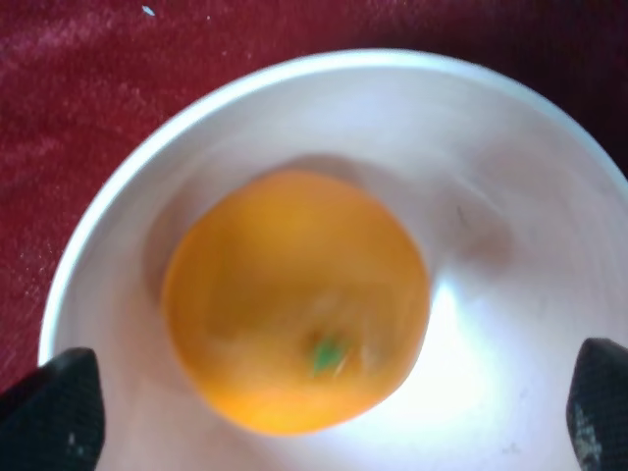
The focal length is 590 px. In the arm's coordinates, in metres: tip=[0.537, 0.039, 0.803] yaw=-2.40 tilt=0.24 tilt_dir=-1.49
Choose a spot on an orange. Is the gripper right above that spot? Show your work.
Orange: at (295, 299)
Where the gripper would land: (311, 324)
Gap right in the picture ≈ -0.003 m
Gap up in the picture ≈ 0.007 m
Picture right, in the arm's axes = (cos(yaw), sin(yaw)) = (cos(-2.40), sin(-2.40)) = (-0.737, -0.675)
Picture up, in the arm's axes = (-sin(yaw), cos(yaw)) = (0.675, -0.737)
Move = gap right × picture right + gap up × picture up = -0.003 × (-0.737, -0.675) + 0.007 × (0.675, -0.737) = (0.007, -0.003) m
Goal = tip + move = (0.537, 0.039) + (0.007, -0.003) = (0.544, 0.036) m
Length of the move = √(0.007² + (-0.003)²) = 0.008 m
Lined up (within 0.02 m)? 0.008 < 0.02, so yes
